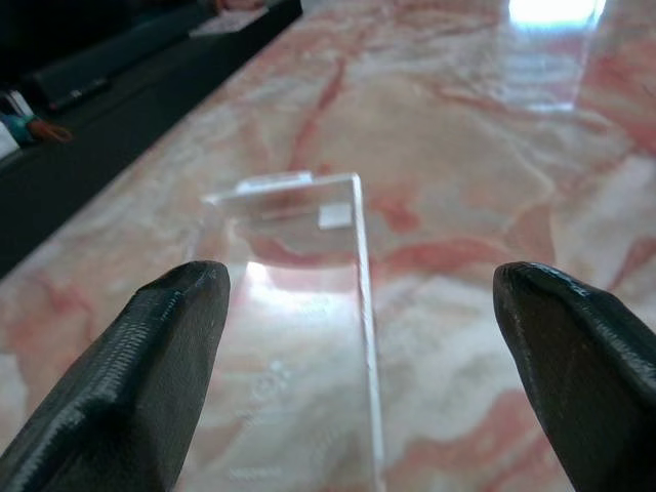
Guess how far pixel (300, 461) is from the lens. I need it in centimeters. 14.1 centimeters.
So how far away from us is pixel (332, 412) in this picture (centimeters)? 15.3 centimeters.
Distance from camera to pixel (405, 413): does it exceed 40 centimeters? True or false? False.
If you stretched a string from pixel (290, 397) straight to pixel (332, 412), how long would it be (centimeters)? 1.8 centimeters.
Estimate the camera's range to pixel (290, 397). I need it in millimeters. 161 millimeters.
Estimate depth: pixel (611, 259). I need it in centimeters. 18.6 centimeters.
